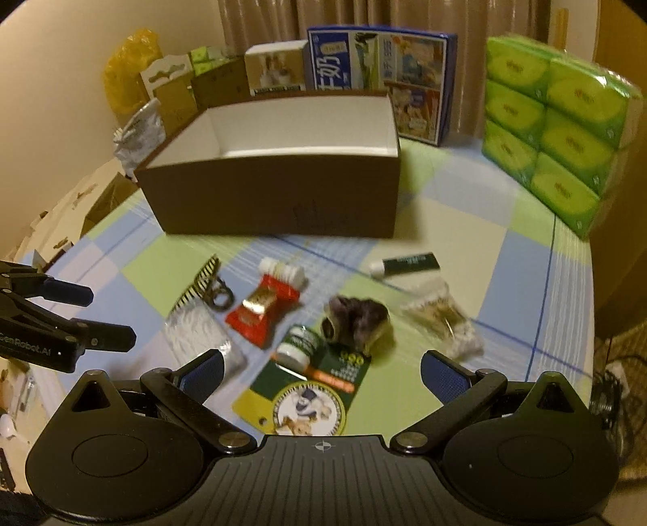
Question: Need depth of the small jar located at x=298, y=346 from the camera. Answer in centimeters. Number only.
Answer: 25.5

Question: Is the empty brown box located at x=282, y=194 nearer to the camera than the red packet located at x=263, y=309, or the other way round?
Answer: red packet

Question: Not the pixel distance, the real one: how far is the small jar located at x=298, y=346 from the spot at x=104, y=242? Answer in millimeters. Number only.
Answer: 413

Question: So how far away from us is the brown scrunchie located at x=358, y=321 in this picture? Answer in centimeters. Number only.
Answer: 26.7

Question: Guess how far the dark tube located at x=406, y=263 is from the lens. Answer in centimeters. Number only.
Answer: 32.9

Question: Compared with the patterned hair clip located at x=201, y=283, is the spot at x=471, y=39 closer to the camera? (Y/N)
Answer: N.

